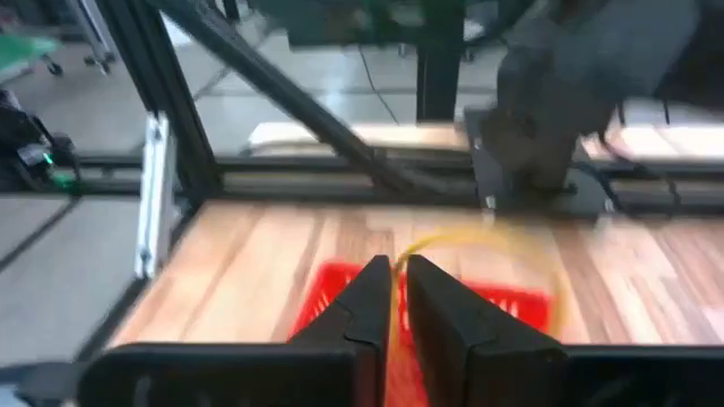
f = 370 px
| gripper aim correction toward the red basket @ (526, 304) | Right by 0.091m, down by 0.082m. |
| forward reach from fingertips to the red basket @ (526, 304) | 0.097m. |
